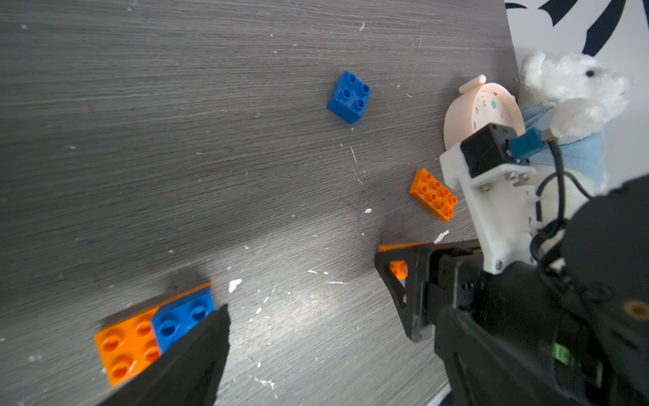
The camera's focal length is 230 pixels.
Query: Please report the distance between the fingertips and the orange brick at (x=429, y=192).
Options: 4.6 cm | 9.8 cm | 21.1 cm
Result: 21.1 cm
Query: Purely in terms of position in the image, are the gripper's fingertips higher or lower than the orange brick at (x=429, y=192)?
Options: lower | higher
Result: lower
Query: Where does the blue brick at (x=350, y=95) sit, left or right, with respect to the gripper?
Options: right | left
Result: right
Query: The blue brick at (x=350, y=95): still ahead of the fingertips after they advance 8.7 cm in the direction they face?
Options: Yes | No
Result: Yes
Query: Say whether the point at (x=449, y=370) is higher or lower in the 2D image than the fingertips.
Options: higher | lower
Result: lower
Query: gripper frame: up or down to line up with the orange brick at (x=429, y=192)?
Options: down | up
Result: down
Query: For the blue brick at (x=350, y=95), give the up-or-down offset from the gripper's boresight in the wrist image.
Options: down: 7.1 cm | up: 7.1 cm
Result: up: 7.1 cm
